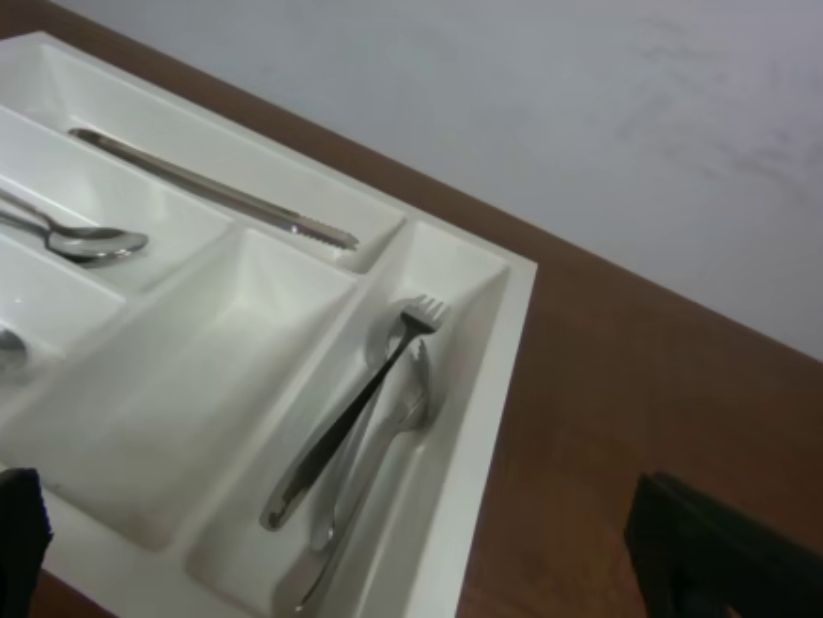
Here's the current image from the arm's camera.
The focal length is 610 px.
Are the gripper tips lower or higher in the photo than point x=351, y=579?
higher
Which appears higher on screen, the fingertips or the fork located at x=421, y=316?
the fork located at x=421, y=316
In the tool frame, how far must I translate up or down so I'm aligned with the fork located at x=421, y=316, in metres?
down: 0.114m
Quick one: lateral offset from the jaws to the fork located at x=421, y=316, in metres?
right: 0.056m
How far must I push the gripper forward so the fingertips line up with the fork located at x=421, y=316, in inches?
10.8in
